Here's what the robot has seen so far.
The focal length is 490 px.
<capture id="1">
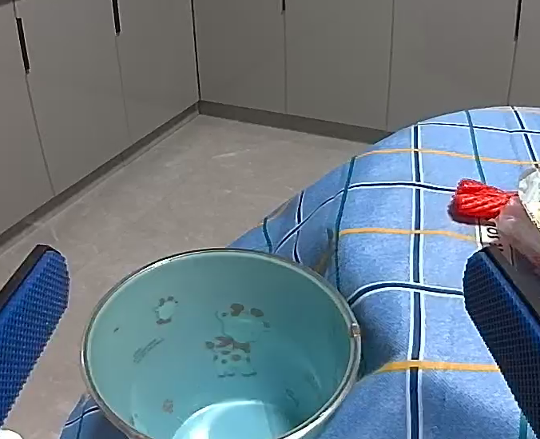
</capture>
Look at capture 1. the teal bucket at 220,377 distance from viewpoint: 0.549 m
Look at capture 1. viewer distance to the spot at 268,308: 0.494 m
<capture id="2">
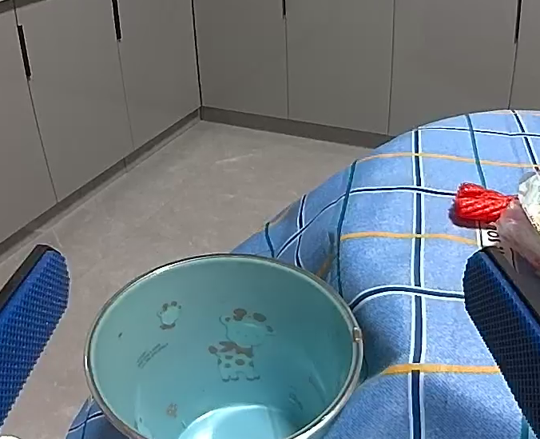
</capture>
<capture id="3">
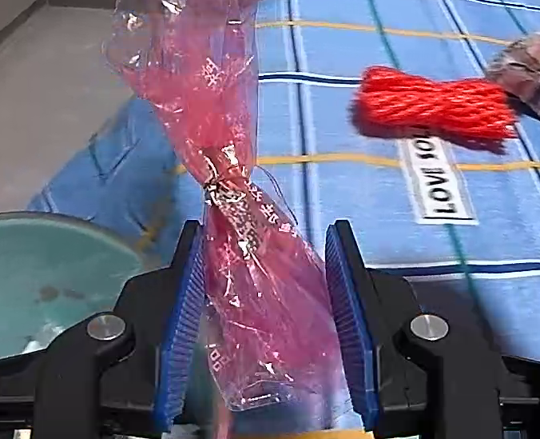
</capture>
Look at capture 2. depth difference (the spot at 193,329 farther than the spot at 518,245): 0.111 m
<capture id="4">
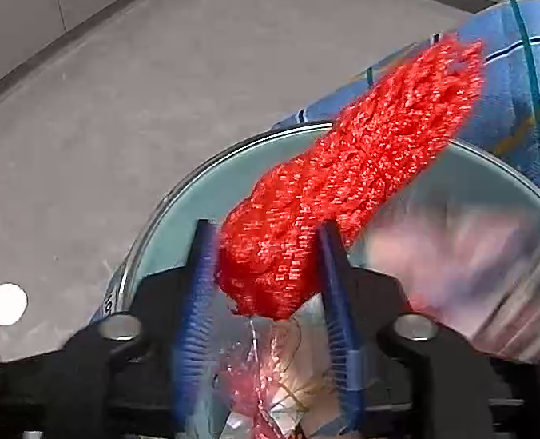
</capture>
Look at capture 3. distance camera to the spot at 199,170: 0.119 m
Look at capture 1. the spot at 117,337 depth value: 0.430 m
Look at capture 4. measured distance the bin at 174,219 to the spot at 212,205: 0.028 m
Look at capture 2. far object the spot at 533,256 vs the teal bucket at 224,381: the teal bucket at 224,381
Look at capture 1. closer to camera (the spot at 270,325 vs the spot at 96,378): the spot at 96,378
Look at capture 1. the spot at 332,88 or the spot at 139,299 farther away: the spot at 332,88
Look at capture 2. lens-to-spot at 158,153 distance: 1.902 m
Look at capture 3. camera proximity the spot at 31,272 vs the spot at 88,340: the spot at 88,340
